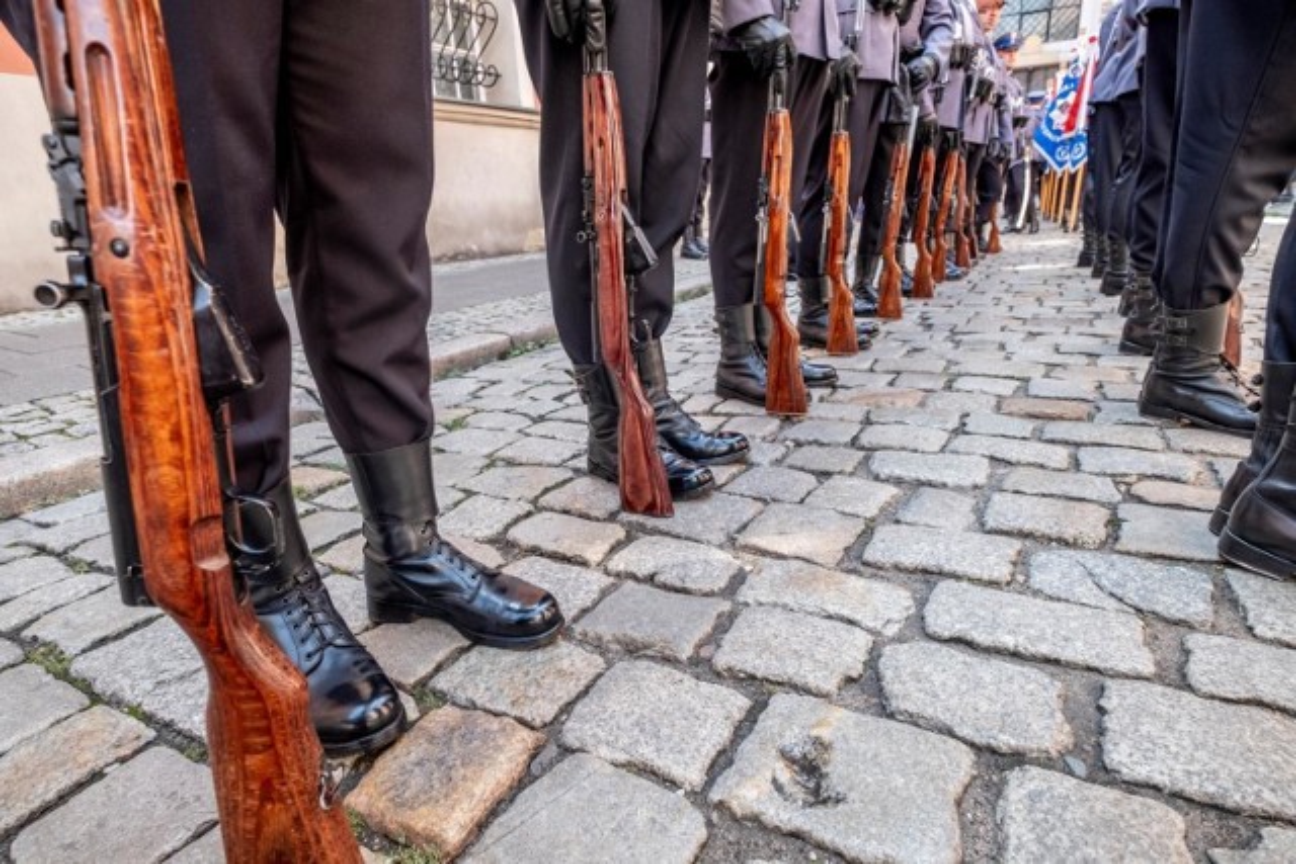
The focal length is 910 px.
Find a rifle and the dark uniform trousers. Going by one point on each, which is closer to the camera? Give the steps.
Rifle: at (776, 255), depth ≈ 200.7 cm
Dark uniform trousers: at (748, 160), depth ≈ 221.3 cm
Depths: 200.7 < 221.3
Closer: rifle
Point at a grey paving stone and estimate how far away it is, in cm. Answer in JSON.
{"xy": [1039, 630], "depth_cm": 116.3}
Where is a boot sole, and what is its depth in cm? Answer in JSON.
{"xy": [478, 638], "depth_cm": 118.4}
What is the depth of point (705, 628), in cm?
120.1
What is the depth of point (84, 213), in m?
0.68
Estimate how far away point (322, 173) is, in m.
1.04
